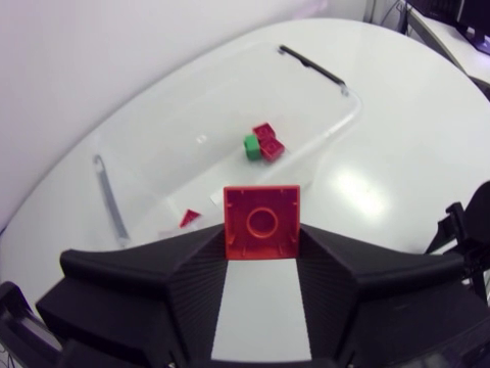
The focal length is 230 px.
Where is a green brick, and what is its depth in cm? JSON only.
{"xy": [252, 146], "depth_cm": 37.7}
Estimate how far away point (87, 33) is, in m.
0.328
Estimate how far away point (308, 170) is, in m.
0.385
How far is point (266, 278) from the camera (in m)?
0.306
